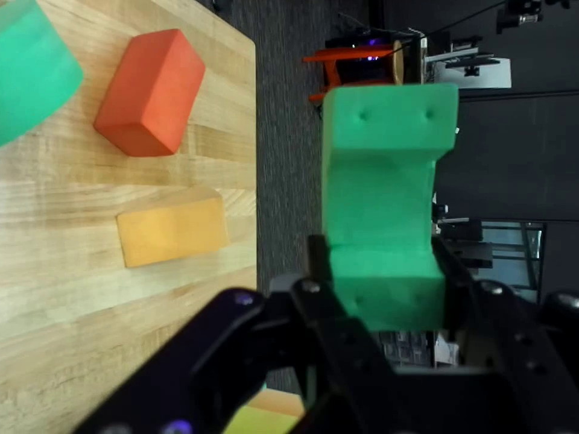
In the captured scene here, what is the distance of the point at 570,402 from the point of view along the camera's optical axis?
0.075 metres

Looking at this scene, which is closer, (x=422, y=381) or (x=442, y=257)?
(x=422, y=381)

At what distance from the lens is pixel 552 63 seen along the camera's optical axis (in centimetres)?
409.4

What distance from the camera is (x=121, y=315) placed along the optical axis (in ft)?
0.960

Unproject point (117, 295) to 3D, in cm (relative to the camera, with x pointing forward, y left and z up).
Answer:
(28.9, 11.2, -5.1)

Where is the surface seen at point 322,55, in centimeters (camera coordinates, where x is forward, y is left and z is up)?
(321.7, -24.0, 118.0)

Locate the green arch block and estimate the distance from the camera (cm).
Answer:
(386, 199), 15.1 cm

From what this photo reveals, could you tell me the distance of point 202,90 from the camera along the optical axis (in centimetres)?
37.2

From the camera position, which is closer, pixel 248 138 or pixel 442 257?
pixel 442 257

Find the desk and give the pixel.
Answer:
[30, 337]

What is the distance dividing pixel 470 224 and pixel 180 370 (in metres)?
5.218

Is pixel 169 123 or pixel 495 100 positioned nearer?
pixel 169 123

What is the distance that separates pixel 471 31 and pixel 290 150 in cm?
252.0

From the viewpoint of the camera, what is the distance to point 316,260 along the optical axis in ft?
0.471

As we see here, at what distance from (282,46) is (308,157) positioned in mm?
830

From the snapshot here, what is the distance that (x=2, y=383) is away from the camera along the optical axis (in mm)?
220

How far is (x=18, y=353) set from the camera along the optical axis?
0.746 ft

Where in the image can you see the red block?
[150,93]

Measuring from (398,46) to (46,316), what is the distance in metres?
3.323

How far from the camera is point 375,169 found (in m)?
0.149
